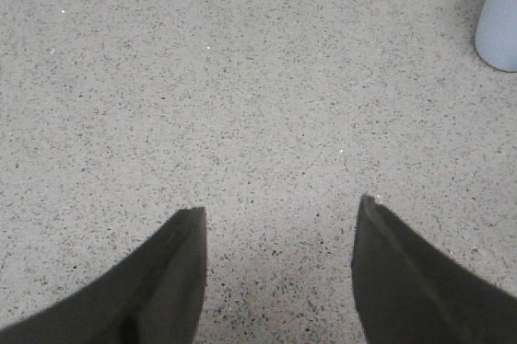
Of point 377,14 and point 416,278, point 377,14 is lower.
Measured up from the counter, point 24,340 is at 241 millimetres.
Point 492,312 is 237 millimetres above the counter.
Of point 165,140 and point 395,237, point 165,140 is lower.
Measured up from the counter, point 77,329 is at 239 millimetres.
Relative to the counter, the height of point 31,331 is 239 millimetres.
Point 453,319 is 237 millimetres above the counter.
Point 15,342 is 241 millimetres above the counter.
